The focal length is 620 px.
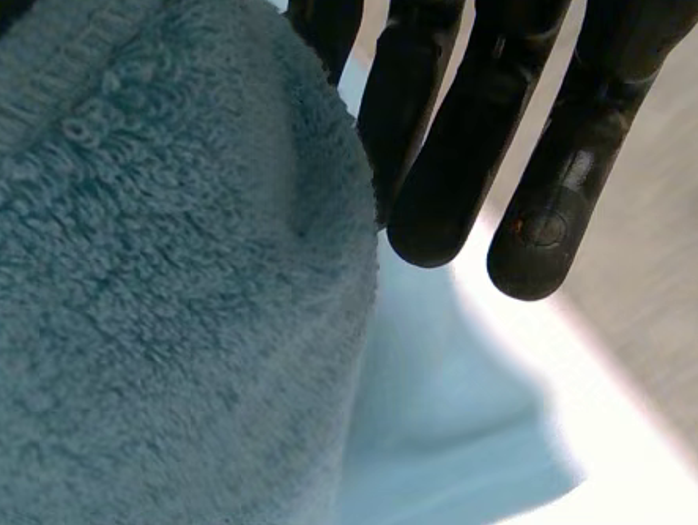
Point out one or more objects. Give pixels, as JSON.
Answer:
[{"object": "towel", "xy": [122, 364]}]

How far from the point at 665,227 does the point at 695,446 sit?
21.1cm

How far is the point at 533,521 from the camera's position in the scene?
399mm

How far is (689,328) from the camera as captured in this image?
57.8 cm

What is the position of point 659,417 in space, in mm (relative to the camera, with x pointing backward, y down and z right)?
(-601, 150, 301)

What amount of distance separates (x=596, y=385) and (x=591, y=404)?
1.45 inches

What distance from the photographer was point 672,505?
50.6 cm

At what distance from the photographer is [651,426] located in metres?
0.58

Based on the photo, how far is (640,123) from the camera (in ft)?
1.89

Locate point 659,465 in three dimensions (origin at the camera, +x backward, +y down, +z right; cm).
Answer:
(-54.0, 17.8, 27.2)

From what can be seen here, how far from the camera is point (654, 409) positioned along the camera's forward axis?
1.975ft

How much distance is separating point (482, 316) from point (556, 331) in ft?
0.42

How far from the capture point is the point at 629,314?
0.60 meters

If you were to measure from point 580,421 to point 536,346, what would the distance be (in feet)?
0.23

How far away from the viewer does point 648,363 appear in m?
0.60
